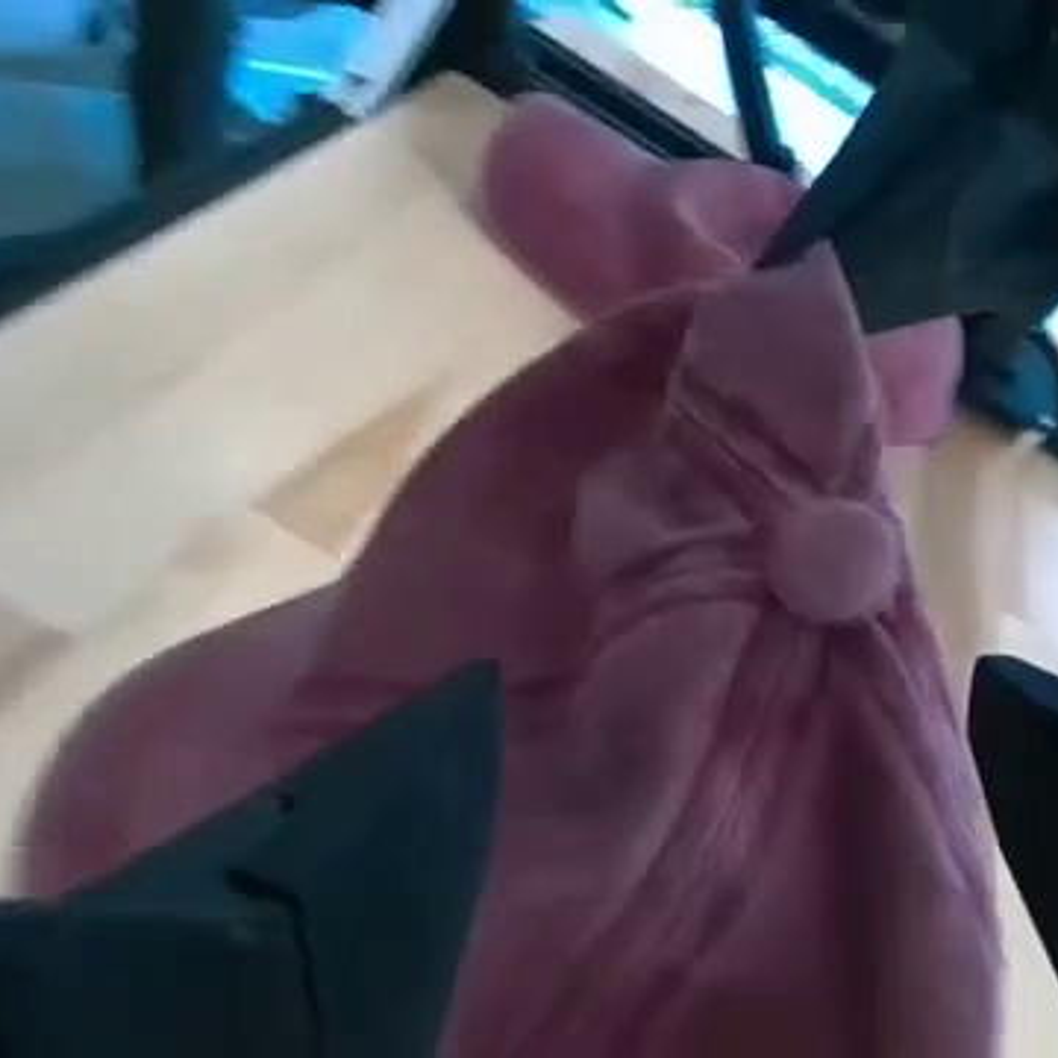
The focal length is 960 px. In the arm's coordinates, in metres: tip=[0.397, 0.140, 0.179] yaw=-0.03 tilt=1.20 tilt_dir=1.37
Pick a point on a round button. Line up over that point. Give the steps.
Round button: at (833, 571)
Going straight down, the gripper lands at: (679, 776)
Offset right in the image ≈ 0.012 m
Offset up in the image ≈ 0.021 m
Image right, in the arm's axes = (cos(yaw), sin(yaw)) = (cos(-0.03), sin(-0.03)) = (1.000, -0.030)
Image up, in the arm's axes = (-sin(yaw), cos(yaw)) = (0.030, 1.000)
Move = offset right × image right + offset up × image up = 0.012 × (1.000, -0.030) + 0.021 × (0.030, 1.000) = (0.013, 0.021) m
New position = tip + move = (0.397, 0.140) + (0.013, 0.021) = (0.410, 0.161) m
Distance to move = √(0.013² + 0.021²) = 0.025 m
Already lined up (within 0.02 m)? 0.025 ≥ 0.02, so no
